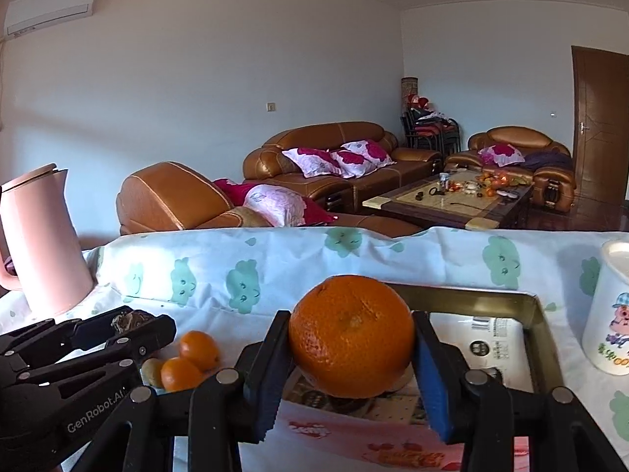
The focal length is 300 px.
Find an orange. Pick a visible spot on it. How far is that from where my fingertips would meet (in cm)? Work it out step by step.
Where the fingertips would meet: pixel (351, 323), depth: about 12.9 cm
Orange: pixel (351, 335), depth: about 9.2 cm
Ahead = object depth - fingertip depth = 9.2 - 12.9 = -3.7 cm
Right of the fingertips: about 0.0 cm
Down from the fingertips: about -0.7 cm
Straight-line distance = sqrt(ahead^2 + right^2 + down^2) = sqrt((-3.7)^2 + 0.0^2 + (-0.7)^2) = 3.8 cm
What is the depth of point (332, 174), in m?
2.450
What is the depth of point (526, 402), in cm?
6.2
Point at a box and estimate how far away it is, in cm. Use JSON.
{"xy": [537, 310], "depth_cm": 22.0}
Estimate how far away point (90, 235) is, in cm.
167.1
